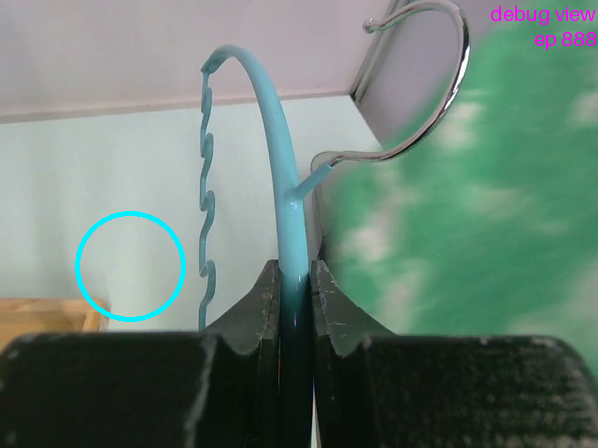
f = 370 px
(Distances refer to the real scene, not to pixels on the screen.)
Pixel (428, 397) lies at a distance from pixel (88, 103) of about 751 millimetres.
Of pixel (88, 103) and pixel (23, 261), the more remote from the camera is pixel (88, 103).
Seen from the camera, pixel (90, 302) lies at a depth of 433 millimetres.
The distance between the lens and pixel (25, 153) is 564 millimetres.
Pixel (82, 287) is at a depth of 487 millimetres.
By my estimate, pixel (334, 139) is 761 millimetres from the camera.
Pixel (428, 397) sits 31 millimetres from the camera.
